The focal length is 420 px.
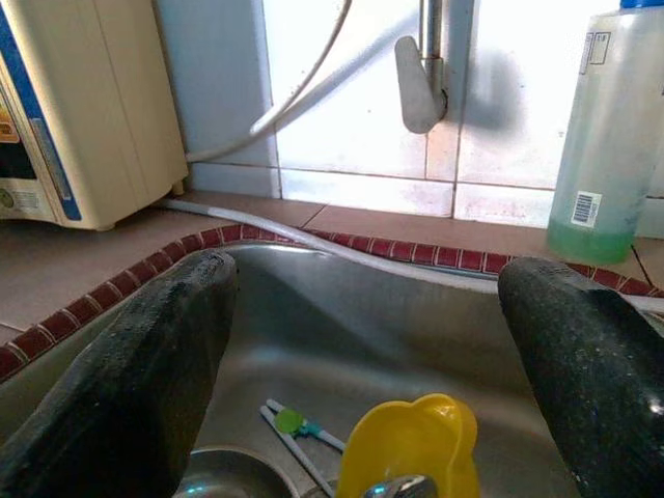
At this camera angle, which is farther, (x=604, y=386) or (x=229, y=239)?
(x=229, y=239)

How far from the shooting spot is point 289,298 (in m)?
0.408

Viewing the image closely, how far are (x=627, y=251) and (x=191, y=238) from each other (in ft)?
1.202

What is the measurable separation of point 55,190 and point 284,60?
0.781 ft

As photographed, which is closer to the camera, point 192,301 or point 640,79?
point 192,301

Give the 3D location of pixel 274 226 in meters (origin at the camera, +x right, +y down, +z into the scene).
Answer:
(-0.054, -0.015, 0.393)

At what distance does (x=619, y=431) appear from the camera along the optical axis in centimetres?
6.1

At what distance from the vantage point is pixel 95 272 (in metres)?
0.342

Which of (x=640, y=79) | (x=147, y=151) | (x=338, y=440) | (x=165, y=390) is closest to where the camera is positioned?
(x=165, y=390)

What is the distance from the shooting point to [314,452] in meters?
0.352

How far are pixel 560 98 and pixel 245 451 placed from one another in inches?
15.03

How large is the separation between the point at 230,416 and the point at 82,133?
0.280 meters

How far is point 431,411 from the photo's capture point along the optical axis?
282mm

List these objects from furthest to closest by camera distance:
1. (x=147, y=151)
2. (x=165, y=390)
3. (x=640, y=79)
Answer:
(x=147, y=151) → (x=640, y=79) → (x=165, y=390)

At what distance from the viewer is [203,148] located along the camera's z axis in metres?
0.482

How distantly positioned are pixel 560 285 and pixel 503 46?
0.318 meters

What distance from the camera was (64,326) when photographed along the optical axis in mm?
287

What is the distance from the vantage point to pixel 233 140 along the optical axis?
18.16 inches

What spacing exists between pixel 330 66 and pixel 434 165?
0.135m

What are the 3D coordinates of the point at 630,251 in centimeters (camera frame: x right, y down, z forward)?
(23.8, 0.7, 32.7)

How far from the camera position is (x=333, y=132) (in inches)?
16.43

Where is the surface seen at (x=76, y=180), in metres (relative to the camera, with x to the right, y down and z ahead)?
(-0.213, -0.053, 0.345)

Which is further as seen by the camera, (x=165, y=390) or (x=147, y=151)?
(x=147, y=151)
